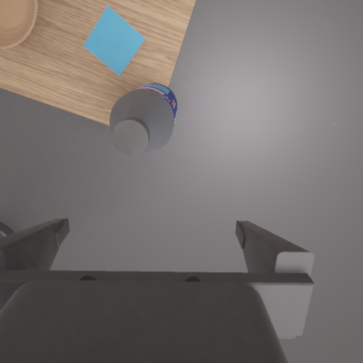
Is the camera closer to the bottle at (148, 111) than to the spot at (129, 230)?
yes

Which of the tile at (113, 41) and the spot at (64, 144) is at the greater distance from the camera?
spot at (64, 144)

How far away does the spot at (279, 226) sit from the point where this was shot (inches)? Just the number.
19.2

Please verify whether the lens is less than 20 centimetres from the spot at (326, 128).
no

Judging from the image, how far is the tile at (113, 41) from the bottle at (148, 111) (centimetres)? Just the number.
19.1

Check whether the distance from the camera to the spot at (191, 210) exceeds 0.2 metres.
yes

